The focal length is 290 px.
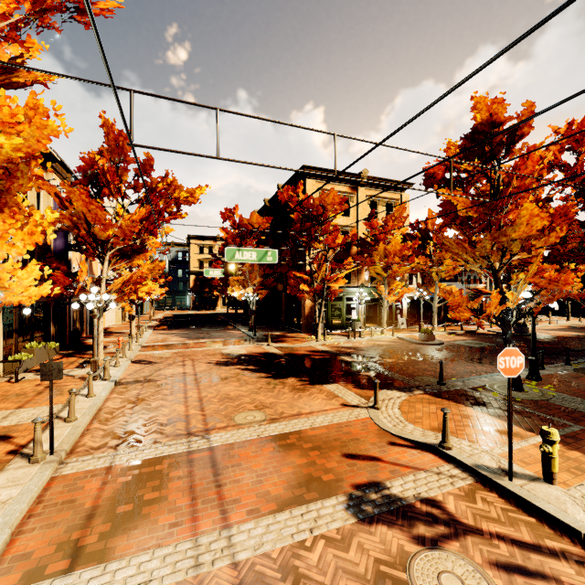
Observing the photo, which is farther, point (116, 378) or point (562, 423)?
point (116, 378)

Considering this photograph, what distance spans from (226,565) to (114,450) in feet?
14.0

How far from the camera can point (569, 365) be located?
1344 cm

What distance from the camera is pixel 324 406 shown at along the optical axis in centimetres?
920

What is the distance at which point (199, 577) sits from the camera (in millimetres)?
3688

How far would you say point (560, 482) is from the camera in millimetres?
5316

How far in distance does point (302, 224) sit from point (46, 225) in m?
14.9

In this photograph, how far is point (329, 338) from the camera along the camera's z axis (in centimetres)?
2166

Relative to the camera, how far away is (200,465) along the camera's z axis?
605cm

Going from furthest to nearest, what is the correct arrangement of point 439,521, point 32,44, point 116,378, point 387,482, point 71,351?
point 71,351
point 116,378
point 32,44
point 387,482
point 439,521

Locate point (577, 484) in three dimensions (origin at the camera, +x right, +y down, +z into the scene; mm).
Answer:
(5046, 3410, 5184)

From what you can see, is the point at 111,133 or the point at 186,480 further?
the point at 111,133

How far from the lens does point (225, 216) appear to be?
26578mm

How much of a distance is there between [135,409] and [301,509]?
6.57 meters

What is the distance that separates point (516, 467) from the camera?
571 centimetres

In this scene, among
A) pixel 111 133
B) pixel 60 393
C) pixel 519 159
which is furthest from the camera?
pixel 111 133

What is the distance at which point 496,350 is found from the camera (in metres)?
17.7

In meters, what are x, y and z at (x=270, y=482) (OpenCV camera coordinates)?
(-0.42, 3.58, 5.52)

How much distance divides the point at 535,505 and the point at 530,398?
5.99 m

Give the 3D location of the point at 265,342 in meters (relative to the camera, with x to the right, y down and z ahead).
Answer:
(-1.93, 3.56, 20.91)

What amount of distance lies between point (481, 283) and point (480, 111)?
29315mm

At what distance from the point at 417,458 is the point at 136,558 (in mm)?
5315

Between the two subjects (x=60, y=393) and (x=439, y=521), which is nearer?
(x=439, y=521)
